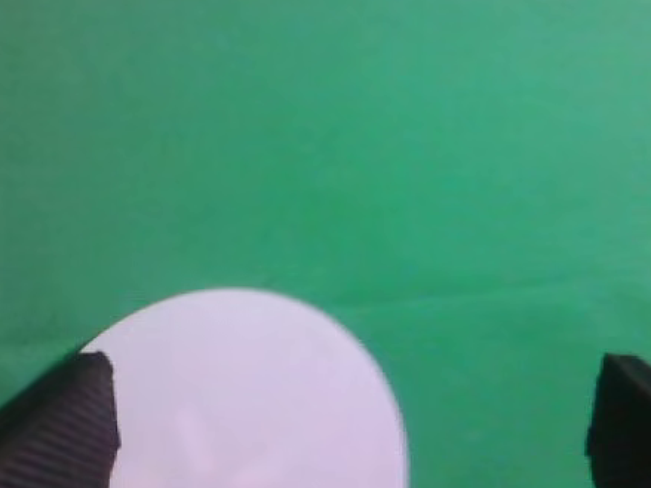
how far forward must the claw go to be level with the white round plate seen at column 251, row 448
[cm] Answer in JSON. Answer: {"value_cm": 8}
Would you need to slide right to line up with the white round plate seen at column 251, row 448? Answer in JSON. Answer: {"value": false}
